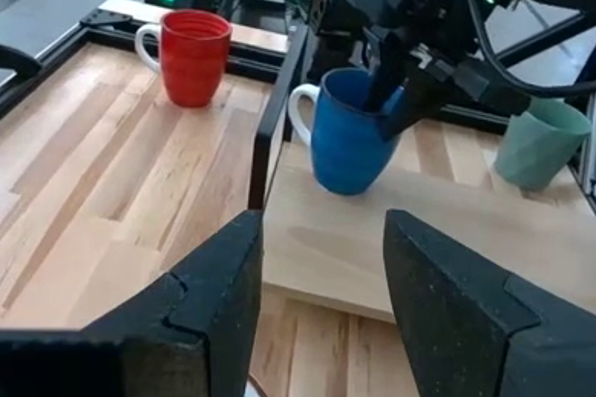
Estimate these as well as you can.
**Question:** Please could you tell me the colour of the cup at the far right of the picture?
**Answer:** Pale green

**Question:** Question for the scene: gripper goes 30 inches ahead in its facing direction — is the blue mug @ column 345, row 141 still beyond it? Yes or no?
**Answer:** No

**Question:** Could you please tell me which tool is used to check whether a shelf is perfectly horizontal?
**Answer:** A spirit level

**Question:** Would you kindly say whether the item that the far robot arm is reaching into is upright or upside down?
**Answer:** Upright

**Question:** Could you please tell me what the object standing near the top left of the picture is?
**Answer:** A mug

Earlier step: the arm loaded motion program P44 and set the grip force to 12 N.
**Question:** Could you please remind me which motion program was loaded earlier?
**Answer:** The motion program loaded earlier was P44.

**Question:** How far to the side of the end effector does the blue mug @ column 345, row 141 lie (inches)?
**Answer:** Right 1.7 inches

